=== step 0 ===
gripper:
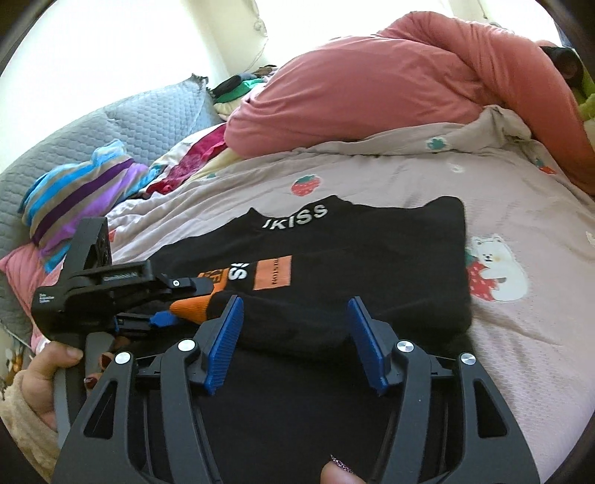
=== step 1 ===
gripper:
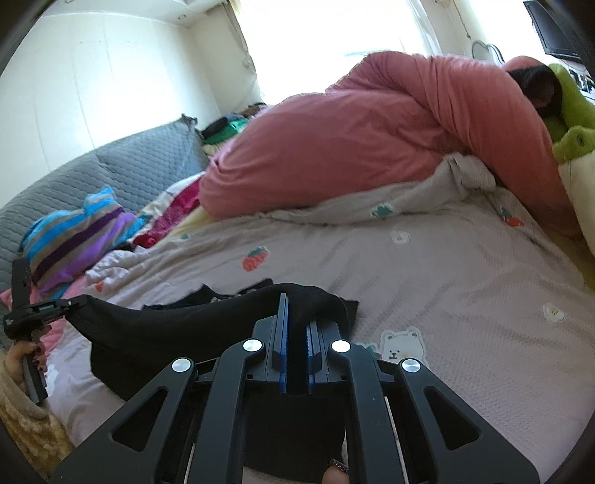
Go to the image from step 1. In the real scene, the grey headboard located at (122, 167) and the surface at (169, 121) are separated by 39 inches, point to point.
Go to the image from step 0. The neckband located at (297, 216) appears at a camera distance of 12 inches.
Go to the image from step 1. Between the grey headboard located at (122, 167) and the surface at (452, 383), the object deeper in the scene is the grey headboard located at (122, 167).
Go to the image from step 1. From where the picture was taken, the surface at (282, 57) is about 79 inches away.
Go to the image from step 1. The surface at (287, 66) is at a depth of 82 inches.
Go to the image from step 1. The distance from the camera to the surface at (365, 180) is 16 inches.
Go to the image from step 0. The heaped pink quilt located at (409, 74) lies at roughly 12 inches from the camera.
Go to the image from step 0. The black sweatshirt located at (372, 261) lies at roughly 9 inches from the camera.
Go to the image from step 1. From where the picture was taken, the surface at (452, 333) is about 7 inches away.
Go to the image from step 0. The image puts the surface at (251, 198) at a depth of 17 inches.
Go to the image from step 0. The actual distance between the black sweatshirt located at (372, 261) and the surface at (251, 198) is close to 12 inches.
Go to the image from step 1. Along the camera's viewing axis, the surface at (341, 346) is 3 inches out.
